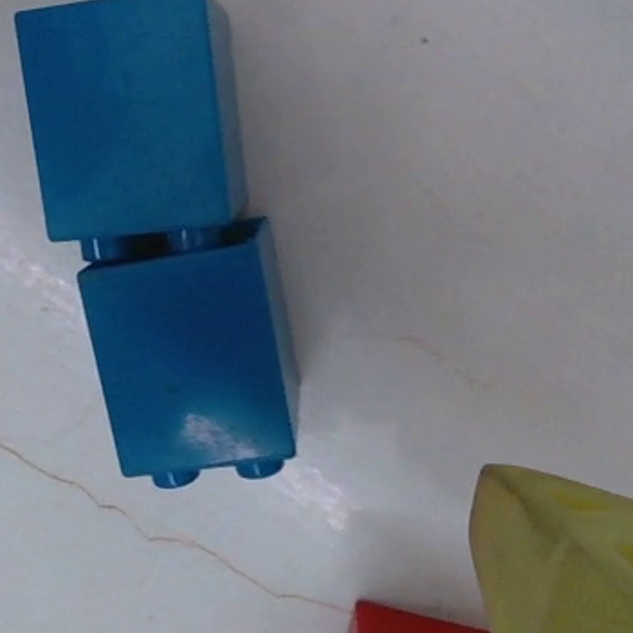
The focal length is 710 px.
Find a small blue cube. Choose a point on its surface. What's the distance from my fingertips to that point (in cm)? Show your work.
Where the fingertips would meet: at (230, 497), depth: about 9.4 cm
Small blue cube: at (190, 325), depth: about 12.0 cm
Forward = object depth - fingertip depth = 12.0 - 9.4 = 2.6 cm
Right of the fingertips: about -0.6 cm
Down from the fingertips: about -2.0 cm
Total distance = sqrt(forward^2 + right^2 + down^2) = sqrt(2.6^2 + (-0.6)^2 + (-2.0)^2) = 3.3 cm
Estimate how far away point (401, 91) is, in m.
0.139
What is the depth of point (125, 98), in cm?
11.5
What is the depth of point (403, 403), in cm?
15.0
